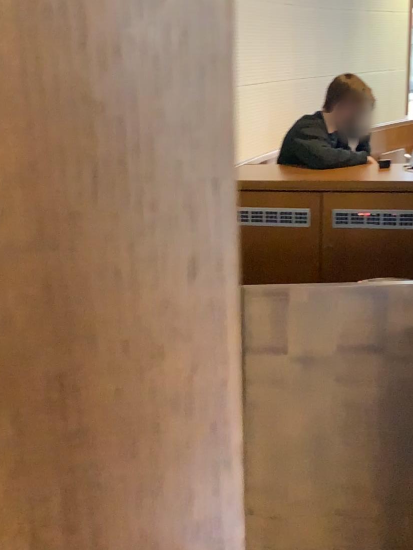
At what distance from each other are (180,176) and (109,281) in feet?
0.14

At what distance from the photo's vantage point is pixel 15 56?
0.24 meters

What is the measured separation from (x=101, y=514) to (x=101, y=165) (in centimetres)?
13

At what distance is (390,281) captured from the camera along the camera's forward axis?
1.92 m

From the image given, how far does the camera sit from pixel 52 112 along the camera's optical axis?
25 centimetres

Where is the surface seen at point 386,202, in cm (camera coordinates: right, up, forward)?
(72, 29, 324)

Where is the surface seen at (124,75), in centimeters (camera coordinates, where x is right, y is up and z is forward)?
(-3, 6, 25)

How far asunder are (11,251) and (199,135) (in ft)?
0.24

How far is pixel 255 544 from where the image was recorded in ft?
6.86

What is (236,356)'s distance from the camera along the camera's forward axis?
0.50 m

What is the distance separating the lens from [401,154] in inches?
139

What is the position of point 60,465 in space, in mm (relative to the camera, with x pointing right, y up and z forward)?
(-52, -67, 279)

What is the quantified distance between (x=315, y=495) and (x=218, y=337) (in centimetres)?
185

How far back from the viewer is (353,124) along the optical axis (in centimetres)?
390

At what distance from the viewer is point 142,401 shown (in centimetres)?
28

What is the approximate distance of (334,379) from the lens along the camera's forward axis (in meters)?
1.95
